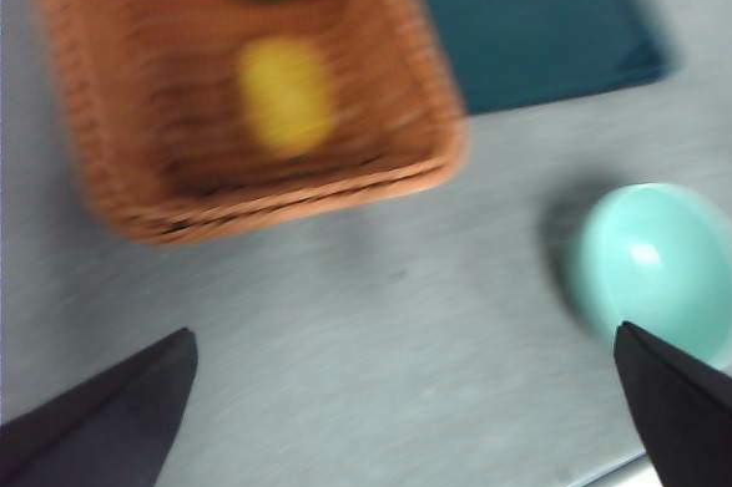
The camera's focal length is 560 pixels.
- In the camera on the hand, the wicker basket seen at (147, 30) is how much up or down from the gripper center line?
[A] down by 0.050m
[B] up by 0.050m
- B
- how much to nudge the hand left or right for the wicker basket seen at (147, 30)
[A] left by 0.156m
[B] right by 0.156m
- A
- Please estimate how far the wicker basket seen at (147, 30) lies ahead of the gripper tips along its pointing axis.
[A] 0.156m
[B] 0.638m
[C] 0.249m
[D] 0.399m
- C
